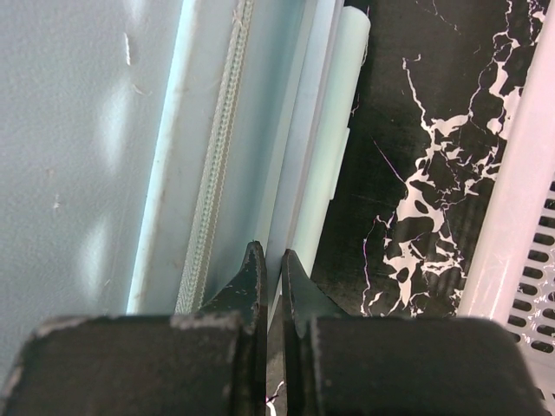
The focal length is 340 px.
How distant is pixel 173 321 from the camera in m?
0.04

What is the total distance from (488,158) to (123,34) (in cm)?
19.3

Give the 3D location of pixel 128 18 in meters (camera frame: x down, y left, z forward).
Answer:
(-0.042, 0.033, 0.073)

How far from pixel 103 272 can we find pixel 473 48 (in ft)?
0.70

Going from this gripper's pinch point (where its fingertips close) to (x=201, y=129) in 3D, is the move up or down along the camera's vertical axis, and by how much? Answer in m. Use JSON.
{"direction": "up", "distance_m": 0.044}

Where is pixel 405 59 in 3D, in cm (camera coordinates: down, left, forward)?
(-9.1, -7.4, 20.0)

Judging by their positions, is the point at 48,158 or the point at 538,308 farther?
the point at 538,308

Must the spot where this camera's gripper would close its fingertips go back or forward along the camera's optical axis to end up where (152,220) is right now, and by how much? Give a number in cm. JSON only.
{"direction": "back", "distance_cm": 5.8}

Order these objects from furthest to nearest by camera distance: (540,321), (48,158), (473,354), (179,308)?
(540,321), (179,308), (48,158), (473,354)

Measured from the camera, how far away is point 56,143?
65 millimetres

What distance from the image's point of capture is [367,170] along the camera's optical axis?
0.692 ft

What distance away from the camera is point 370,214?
21.2 centimetres

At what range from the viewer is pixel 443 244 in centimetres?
20.1

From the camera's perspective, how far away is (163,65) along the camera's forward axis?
8.5cm

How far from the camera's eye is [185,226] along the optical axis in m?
0.11

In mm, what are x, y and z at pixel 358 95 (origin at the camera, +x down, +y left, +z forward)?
(-72, -48, 209)

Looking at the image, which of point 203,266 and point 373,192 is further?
point 373,192

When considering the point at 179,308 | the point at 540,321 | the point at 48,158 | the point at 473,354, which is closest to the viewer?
the point at 473,354

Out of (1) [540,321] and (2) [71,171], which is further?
(1) [540,321]

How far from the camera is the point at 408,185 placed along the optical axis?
20.5 cm

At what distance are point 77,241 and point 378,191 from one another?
0.567 feet

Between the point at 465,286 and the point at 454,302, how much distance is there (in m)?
0.01

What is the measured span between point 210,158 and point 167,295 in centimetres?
4.6

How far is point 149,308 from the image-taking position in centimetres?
9.8

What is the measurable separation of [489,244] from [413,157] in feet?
0.22

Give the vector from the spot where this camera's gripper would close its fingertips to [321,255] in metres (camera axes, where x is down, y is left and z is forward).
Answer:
(0.009, -0.028, 0.074)

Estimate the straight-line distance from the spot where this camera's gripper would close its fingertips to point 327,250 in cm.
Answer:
7.9
